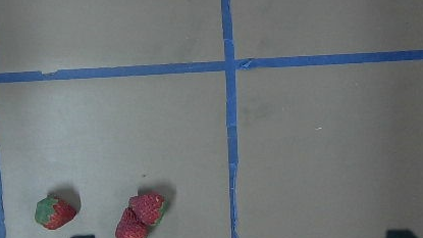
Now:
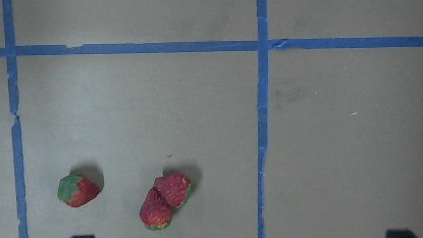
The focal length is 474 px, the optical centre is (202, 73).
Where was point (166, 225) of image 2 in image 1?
out of view
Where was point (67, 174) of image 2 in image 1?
[45, 197]
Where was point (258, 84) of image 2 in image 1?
[227, 103]
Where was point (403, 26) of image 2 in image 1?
[362, 43]
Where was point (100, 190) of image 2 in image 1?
[77, 212]
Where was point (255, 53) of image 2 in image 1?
[223, 73]
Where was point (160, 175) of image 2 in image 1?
[135, 194]
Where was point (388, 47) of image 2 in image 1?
[350, 64]
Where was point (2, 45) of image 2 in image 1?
out of view
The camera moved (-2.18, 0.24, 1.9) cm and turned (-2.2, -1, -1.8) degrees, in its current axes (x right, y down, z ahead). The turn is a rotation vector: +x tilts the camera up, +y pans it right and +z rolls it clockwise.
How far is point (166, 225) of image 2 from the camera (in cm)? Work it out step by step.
Same point in image 1: out of view, so can't triangulate
Depth by eye ~ 45.9 cm
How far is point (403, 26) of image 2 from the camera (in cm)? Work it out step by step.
Same point in image 1: (362, 43)
Lens distortion: small
Without the rotation = (362, 43) rotated by (2.2, 1, 1.8) degrees = (373, 30)
Disparity in x = 373 - 403 = -30 px
Pixels from centre = 373 - 202 = 171 px
Depth = (focal length * move right - pixels from centre * move ahead) / disparity = (474 * (-2.18) - 171 * 1.9) / (-30) = (-1033.32 - 324.9) / (-30) = -1358.22 / (-30) = 45.3 cm
